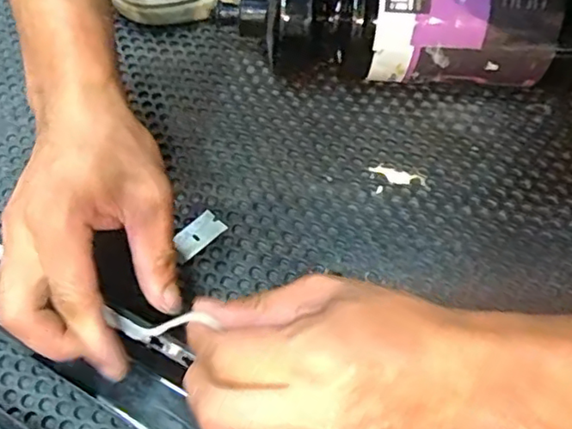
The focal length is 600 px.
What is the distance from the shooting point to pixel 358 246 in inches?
15.12

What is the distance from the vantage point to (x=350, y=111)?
1.455ft

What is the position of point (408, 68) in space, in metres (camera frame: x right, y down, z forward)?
(0.078, -0.096, 0.412)

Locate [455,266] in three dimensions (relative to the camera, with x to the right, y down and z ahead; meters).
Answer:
(0.101, 0.032, 0.380)

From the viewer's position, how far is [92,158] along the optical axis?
281 mm

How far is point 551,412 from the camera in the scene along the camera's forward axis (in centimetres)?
25.3

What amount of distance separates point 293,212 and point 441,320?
15.1 cm

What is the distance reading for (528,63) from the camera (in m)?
0.409

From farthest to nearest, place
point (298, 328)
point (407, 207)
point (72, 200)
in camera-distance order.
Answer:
point (407, 207)
point (72, 200)
point (298, 328)

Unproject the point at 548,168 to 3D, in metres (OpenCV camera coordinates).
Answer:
(0.170, -0.030, 0.423)

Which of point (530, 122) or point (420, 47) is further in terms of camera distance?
point (530, 122)

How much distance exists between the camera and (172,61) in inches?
18.19

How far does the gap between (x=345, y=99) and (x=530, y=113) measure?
127mm

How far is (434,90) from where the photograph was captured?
0.454m

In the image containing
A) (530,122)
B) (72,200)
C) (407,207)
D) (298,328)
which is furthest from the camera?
(530,122)

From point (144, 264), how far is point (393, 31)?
222mm

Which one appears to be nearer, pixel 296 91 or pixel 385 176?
pixel 385 176

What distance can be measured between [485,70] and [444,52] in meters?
0.031

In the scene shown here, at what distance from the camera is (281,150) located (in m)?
0.425

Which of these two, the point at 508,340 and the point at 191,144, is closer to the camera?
the point at 508,340

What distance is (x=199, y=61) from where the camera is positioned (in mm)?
465

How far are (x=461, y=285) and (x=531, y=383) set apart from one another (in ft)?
0.414

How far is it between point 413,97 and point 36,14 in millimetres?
268
